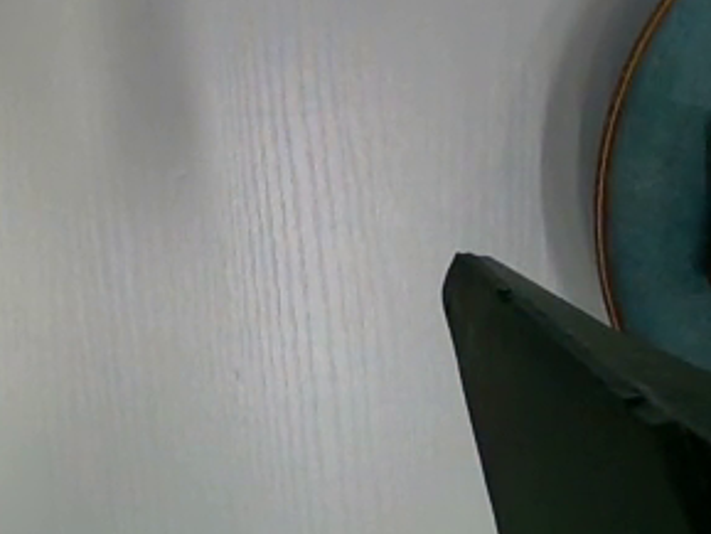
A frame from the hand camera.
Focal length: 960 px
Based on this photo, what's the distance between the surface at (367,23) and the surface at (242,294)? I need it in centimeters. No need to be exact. Around 10 cm
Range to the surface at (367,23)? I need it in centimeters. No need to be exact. Around 30 cm
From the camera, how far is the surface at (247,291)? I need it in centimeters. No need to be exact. Around 32 cm
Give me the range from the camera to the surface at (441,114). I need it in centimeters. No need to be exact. Around 32 cm
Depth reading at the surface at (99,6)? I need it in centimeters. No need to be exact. Around 28 cm
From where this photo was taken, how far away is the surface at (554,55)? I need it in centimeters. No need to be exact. Around 32 cm
